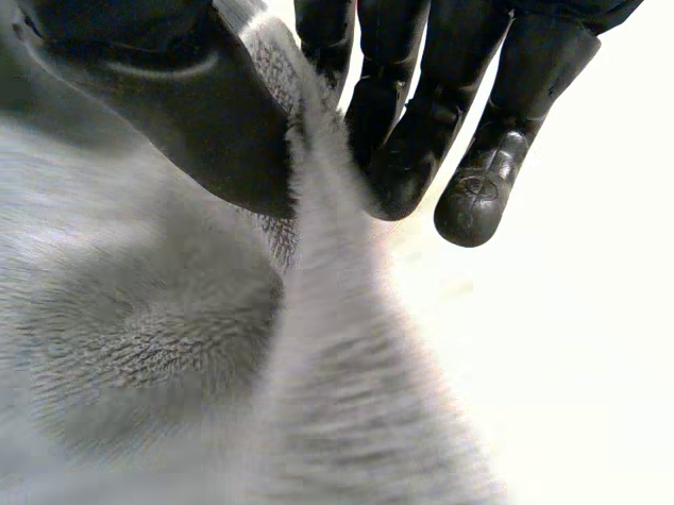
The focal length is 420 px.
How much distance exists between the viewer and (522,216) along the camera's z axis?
0.54 m

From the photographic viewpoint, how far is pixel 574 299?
1.657 ft

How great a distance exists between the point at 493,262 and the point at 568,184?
0.460ft

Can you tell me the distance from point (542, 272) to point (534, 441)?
0.653ft

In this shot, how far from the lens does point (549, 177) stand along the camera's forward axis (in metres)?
0.55

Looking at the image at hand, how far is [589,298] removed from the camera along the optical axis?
50.1cm

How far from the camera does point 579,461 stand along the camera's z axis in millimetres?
468

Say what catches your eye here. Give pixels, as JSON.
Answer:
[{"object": "cloth", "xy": [147, 349]}]

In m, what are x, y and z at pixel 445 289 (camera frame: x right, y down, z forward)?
(0.142, 0.048, 0.547)

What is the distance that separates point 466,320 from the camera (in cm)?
53.2

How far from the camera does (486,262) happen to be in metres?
0.54

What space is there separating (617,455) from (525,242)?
0.839 feet

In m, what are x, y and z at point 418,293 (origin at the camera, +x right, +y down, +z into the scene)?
(0.107, 0.055, 0.555)

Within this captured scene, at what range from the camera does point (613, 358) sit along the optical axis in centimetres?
48.1

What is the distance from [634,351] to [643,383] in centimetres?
3.5
